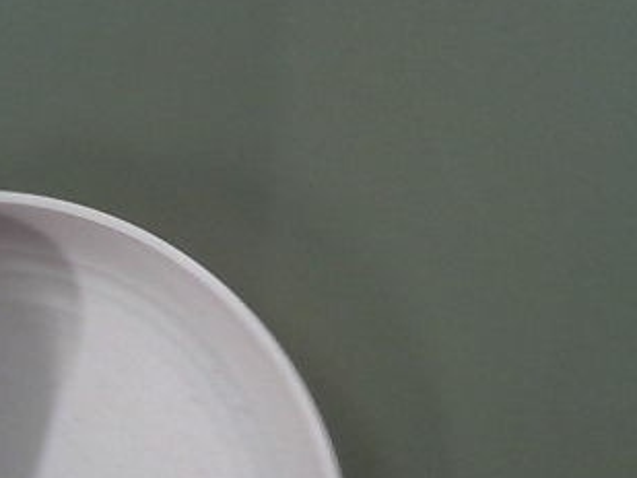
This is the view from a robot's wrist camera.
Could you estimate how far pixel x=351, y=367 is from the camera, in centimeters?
26.1
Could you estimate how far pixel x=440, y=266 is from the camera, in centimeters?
26.4
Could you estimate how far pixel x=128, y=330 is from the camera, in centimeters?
25.3
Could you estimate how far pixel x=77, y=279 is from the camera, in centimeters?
25.2
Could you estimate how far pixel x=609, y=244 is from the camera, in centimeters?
26.5
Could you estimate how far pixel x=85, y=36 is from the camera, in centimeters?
27.1
